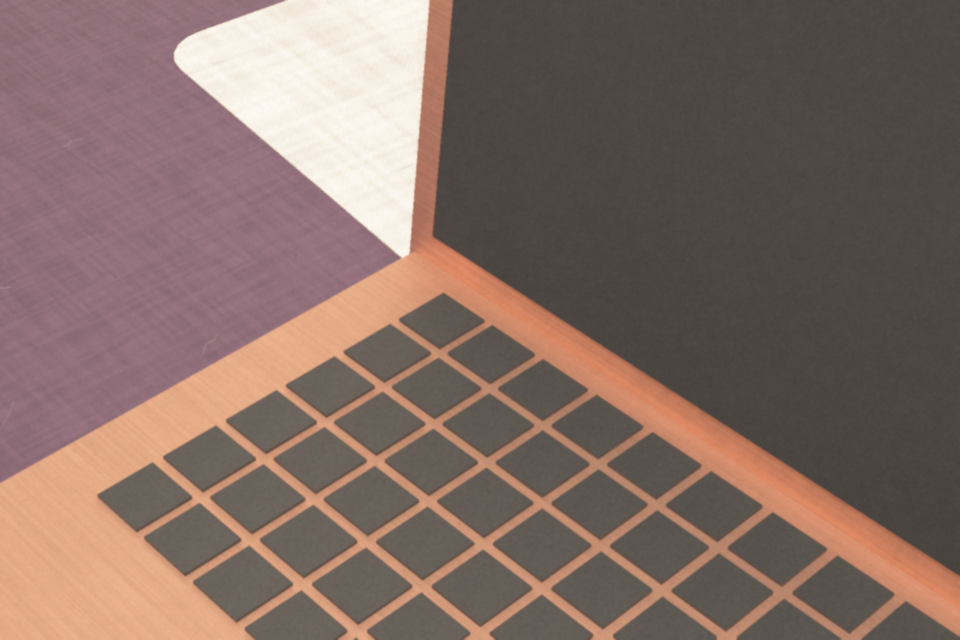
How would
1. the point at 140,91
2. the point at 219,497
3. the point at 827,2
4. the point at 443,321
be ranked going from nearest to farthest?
the point at 827,2, the point at 219,497, the point at 443,321, the point at 140,91

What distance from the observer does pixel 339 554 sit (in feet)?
1.371

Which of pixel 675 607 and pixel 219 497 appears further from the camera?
pixel 219 497

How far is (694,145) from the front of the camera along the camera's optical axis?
1.361 ft

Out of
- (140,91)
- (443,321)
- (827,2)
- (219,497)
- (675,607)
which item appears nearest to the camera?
(827,2)

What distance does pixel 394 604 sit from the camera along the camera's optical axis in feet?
1.333

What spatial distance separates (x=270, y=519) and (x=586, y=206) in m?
0.108

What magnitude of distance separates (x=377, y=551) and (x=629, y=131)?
11.4 centimetres

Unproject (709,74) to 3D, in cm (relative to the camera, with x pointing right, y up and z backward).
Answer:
(5.1, 5.4, -40.4)

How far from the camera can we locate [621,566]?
1.356ft

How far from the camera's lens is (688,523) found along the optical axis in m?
0.425

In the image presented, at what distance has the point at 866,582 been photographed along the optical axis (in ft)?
1.342

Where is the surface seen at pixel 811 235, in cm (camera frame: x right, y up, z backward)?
(7.2, 1.8, -39.8)

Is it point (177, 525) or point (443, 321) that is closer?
point (177, 525)

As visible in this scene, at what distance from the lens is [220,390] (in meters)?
0.462

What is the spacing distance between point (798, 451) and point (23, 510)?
0.182 metres

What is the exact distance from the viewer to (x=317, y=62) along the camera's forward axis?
607 millimetres

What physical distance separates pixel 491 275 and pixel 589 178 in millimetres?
53

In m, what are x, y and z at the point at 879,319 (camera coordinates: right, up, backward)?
(0.086, 0.000, -0.392)

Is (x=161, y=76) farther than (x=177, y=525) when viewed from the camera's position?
Yes

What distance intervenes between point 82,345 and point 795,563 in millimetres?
203

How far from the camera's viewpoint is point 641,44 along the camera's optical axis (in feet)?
1.366
